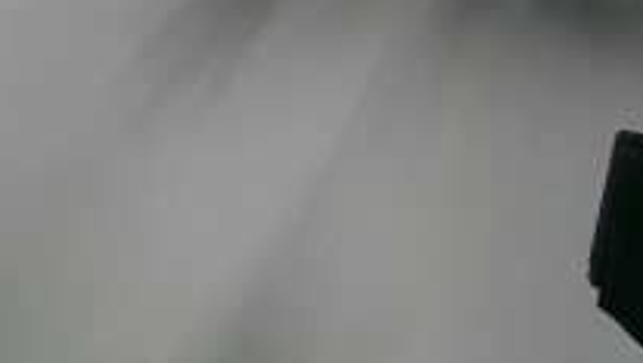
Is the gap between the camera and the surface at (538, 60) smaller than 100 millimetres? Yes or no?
No

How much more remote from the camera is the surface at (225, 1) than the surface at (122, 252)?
77 millimetres

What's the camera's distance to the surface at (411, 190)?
227 millimetres

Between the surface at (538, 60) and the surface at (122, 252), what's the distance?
190 millimetres

